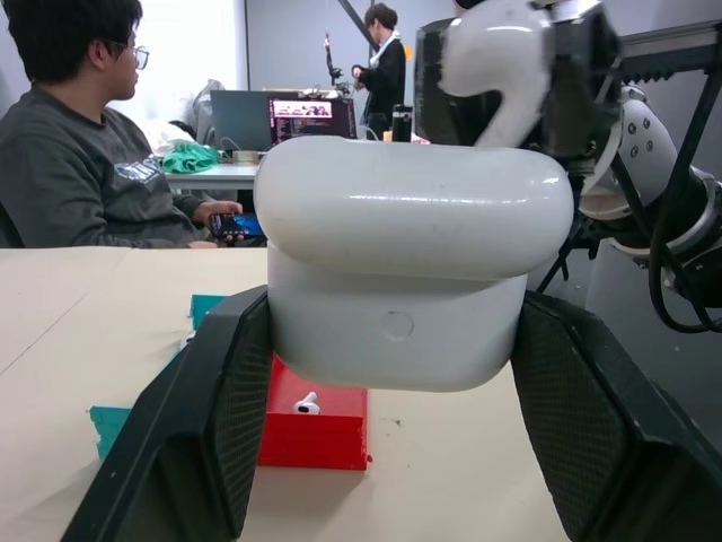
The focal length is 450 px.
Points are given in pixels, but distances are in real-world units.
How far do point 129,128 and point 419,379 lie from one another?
1077 millimetres

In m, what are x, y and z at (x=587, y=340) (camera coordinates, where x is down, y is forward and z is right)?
(0.011, 0.071, 0.037)

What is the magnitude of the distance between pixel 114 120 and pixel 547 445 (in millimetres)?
1091

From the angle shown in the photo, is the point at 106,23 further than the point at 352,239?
Yes

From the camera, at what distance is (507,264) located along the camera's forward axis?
7.6 cm

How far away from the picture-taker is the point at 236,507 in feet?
0.225

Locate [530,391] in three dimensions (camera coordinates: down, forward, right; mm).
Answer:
(23, 86, 33)

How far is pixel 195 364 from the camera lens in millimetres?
68

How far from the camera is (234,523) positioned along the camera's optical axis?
68 millimetres

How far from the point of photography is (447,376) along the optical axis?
0.089 metres

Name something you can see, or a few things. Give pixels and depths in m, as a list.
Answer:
- white case (396, 272): 0.078 m
- person (80, 148): 0.842 m

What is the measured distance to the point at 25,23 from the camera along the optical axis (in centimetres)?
81.8

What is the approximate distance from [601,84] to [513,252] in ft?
0.250

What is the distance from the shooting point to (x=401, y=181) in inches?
2.93

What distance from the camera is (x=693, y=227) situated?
260 millimetres

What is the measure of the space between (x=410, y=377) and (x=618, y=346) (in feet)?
0.125

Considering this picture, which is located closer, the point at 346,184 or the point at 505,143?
the point at 346,184

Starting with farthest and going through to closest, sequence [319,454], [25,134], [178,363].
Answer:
1. [25,134]
2. [319,454]
3. [178,363]
